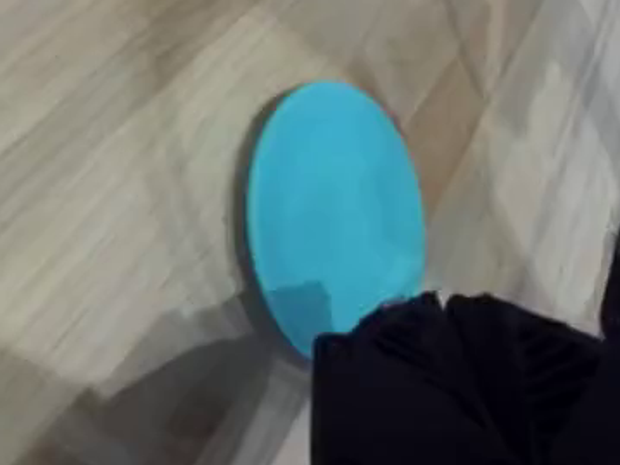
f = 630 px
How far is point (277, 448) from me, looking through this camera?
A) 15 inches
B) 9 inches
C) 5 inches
B) 9 inches
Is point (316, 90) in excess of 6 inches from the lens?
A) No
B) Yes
B) Yes
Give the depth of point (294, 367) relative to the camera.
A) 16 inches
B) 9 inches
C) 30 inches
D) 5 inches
B) 9 inches
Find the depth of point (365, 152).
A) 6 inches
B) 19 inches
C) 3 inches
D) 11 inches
D) 11 inches
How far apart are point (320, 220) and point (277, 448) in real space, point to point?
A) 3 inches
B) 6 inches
A) 3 inches
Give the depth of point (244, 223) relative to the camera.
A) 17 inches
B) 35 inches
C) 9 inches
C) 9 inches
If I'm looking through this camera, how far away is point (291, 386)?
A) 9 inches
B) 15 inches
A) 9 inches
